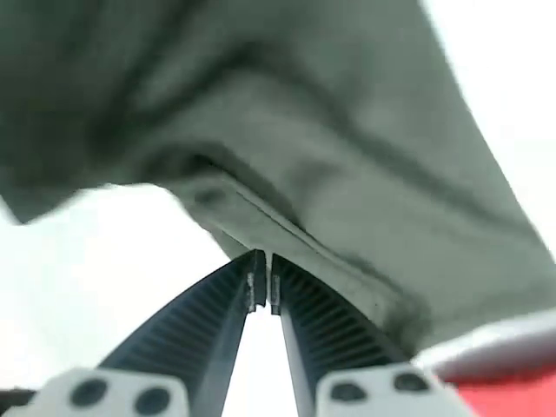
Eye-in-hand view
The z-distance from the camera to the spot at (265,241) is 0.212 meters.
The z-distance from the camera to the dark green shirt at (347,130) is 0.188 meters.
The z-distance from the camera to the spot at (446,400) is 0.072 meters.
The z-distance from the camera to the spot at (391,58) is 0.175 meters.
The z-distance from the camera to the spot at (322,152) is 0.192 meters.
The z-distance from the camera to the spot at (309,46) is 0.173 meters.
